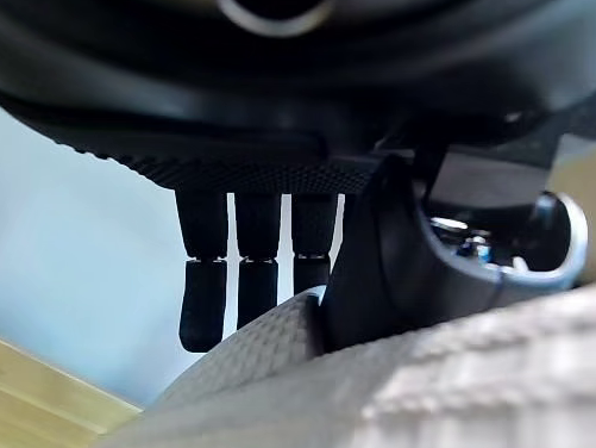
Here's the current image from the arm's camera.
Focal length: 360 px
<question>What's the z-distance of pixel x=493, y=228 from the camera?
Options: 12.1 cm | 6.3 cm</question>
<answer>6.3 cm</answer>
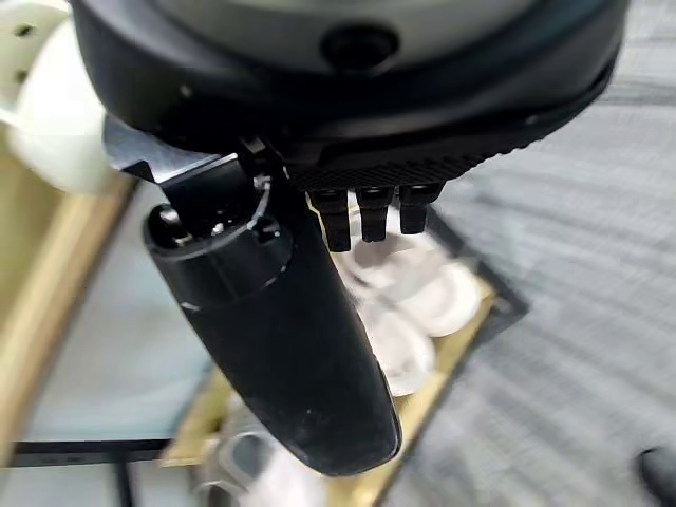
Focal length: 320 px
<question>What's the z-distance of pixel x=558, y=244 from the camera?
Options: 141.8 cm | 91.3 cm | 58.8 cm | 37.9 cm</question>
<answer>58.8 cm</answer>
